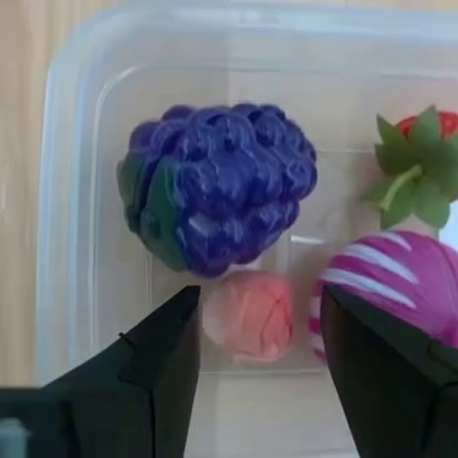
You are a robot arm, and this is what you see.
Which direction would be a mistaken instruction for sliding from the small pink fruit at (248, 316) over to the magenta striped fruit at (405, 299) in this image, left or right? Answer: left
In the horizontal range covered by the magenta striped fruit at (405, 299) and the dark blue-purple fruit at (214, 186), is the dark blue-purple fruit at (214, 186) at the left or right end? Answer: left
